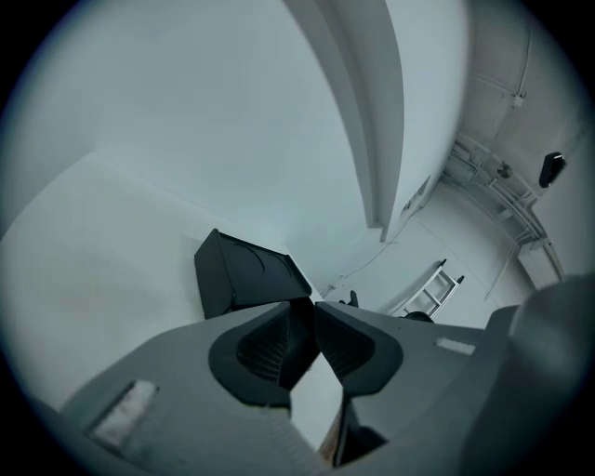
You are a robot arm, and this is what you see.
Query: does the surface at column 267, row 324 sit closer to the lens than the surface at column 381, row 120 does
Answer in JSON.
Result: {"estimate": true}
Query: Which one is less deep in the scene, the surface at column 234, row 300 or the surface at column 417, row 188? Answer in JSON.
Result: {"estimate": "surface at column 234, row 300"}
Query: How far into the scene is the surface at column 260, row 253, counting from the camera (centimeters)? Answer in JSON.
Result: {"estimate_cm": 31}
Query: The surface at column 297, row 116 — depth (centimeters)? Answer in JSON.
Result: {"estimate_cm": 33}
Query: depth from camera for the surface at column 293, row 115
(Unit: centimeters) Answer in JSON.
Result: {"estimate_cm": 32}
